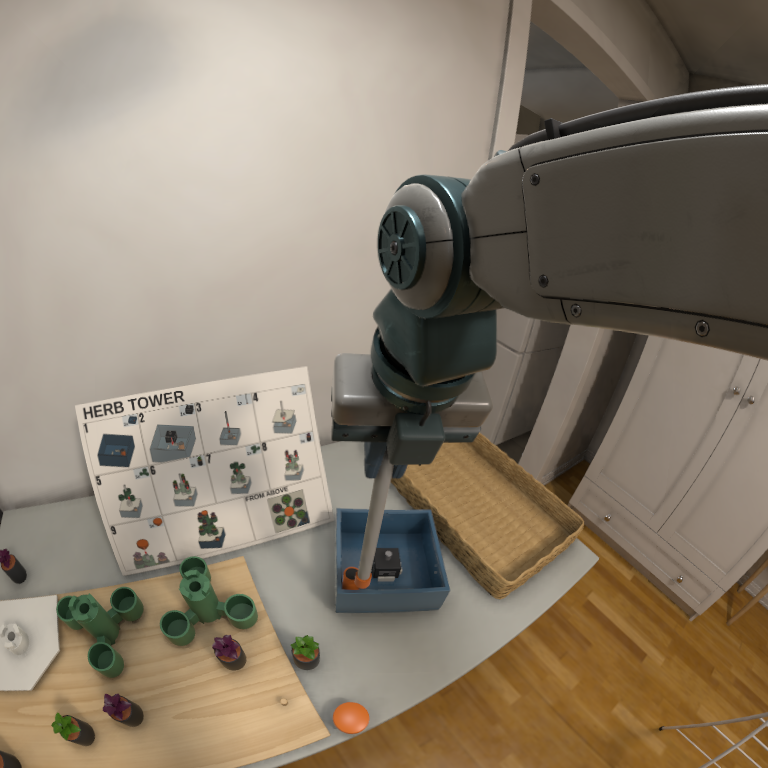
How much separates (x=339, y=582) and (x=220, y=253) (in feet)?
1.856

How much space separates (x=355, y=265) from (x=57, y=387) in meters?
0.635

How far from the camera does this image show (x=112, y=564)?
1.564 ft

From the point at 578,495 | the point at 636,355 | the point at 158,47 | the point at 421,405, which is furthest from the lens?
the point at 636,355

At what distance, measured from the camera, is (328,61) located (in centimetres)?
46.7

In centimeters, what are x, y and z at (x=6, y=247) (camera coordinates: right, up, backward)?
(-60.1, 21.7, -33.3)

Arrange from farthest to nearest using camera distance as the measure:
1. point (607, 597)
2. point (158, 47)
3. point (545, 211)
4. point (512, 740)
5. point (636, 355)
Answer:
1. point (636, 355)
2. point (607, 597)
3. point (512, 740)
4. point (158, 47)
5. point (545, 211)

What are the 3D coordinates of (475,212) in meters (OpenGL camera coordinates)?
(0.035, 0.066, -0.128)

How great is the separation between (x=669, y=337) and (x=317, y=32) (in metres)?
0.719

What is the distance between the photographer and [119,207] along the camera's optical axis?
427mm

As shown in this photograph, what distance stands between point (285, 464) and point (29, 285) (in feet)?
1.843

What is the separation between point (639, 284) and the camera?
7.9cm

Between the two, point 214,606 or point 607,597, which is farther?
point 607,597

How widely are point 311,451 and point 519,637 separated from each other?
1.210 m

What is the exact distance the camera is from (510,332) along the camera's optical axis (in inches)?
74.73

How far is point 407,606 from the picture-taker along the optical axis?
0.511 meters

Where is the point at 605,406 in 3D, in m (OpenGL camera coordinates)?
(1.405, -0.143, -2.042)

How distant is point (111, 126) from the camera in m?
0.352

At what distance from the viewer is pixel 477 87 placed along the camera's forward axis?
62.4 cm

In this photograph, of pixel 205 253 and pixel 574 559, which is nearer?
pixel 205 253

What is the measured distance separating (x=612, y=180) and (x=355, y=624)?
0.613m

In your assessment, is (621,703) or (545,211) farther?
(621,703)

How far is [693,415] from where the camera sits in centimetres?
114.6
